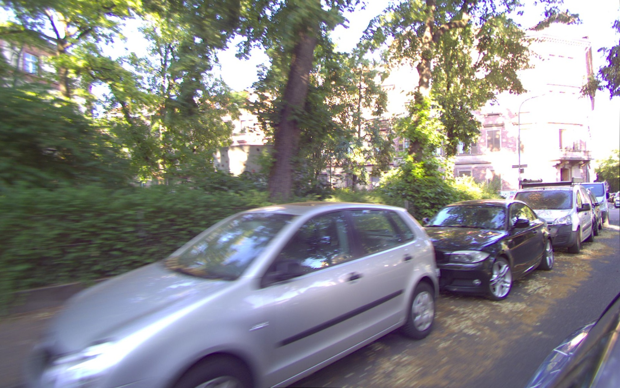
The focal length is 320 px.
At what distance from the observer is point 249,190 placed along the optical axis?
6342mm

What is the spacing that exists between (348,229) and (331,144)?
16.6 meters

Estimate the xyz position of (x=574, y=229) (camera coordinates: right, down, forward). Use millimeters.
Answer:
(6518, 917, 7761)

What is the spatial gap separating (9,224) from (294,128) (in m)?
5.11

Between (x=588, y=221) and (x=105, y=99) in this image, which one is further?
(x=588, y=221)

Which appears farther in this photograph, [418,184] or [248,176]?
[418,184]

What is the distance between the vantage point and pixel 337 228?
4.55m

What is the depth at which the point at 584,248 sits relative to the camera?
8.35 metres

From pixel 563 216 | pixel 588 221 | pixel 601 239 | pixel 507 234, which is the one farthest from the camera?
pixel 601 239

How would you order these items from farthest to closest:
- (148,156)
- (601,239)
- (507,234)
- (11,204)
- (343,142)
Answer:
(148,156) → (343,142) → (601,239) → (507,234) → (11,204)

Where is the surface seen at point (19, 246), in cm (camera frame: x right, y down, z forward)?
(-363, 69, 406)

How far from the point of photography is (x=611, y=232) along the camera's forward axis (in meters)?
11.2

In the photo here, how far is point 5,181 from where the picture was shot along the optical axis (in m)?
4.59

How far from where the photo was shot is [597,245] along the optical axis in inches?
345

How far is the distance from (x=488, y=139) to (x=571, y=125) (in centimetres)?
845

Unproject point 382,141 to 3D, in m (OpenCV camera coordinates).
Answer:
(5.76, -3.53, 24.16)

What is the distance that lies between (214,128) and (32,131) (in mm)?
20000

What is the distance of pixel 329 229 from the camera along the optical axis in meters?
4.52

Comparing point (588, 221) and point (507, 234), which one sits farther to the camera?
point (588, 221)

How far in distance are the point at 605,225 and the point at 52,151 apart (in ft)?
61.4

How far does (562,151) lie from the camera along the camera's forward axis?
103 ft

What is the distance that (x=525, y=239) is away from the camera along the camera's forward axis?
531 centimetres

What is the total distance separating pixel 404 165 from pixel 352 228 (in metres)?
7.38
